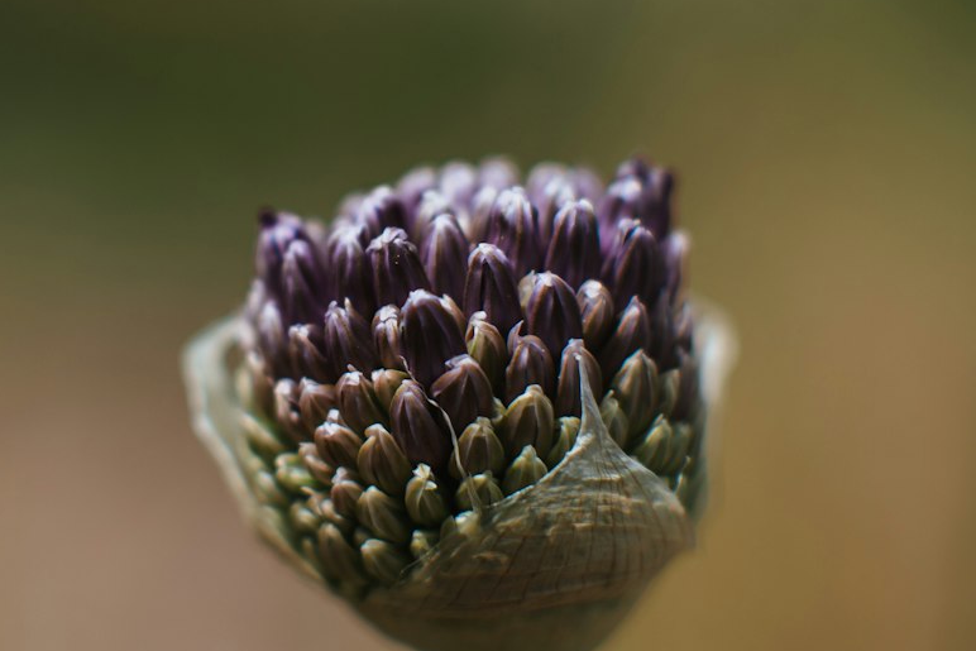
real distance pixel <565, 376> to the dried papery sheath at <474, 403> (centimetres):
0.7
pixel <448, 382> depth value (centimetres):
11.9
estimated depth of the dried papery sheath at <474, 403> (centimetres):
11.9
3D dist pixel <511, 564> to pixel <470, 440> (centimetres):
1.0
